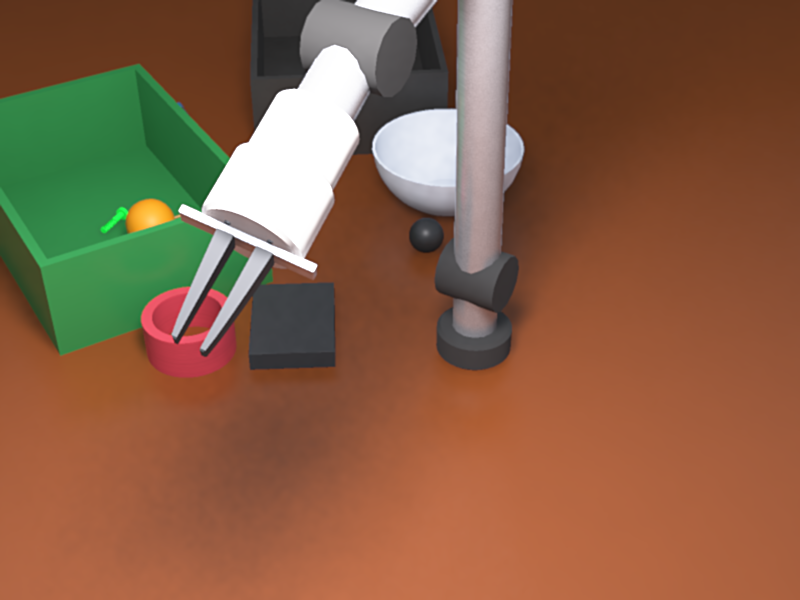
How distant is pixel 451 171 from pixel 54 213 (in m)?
0.517

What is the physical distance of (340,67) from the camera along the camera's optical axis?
0.902 m

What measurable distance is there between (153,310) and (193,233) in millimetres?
96

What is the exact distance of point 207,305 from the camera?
52.96 inches

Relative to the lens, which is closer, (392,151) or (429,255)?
(429,255)

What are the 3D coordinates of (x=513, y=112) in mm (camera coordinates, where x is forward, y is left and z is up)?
(1758, -165, 272)

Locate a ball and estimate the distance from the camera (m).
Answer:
(426, 235), 1.452 m

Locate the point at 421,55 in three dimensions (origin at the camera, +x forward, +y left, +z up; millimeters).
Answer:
(1867, -33, 377)

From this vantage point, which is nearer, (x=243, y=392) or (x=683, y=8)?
(x=243, y=392)

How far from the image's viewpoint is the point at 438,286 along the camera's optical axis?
127.3cm

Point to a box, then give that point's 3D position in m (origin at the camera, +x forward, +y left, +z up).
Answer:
(292, 326), at (1.332, 0.118, -0.029)

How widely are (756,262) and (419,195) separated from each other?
416 mm

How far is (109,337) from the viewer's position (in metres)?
1.350

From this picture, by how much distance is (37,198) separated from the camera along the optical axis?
157.2cm

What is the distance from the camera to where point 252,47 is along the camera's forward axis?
1.656 m

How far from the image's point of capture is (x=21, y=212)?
5.073 ft

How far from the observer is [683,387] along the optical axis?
1.287 meters

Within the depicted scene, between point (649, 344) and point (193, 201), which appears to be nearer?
point (649, 344)

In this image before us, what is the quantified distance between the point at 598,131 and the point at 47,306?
2.681 feet
